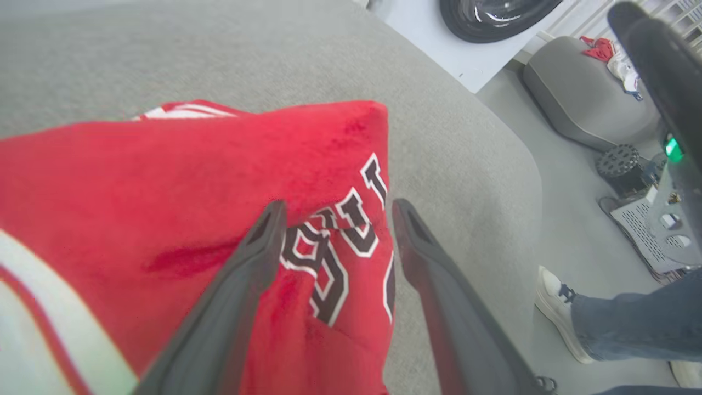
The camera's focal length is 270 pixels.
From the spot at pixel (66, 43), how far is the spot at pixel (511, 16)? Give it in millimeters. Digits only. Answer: 1083
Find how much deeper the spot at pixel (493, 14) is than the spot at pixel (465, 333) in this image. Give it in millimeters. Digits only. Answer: 789
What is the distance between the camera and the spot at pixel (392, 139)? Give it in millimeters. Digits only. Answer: 266
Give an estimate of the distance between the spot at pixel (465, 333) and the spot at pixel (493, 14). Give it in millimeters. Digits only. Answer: 1089
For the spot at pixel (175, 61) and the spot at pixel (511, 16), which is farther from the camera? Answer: spot at pixel (511, 16)
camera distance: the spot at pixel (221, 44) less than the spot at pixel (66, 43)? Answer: No.
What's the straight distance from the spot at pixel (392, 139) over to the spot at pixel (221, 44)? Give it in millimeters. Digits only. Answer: 187
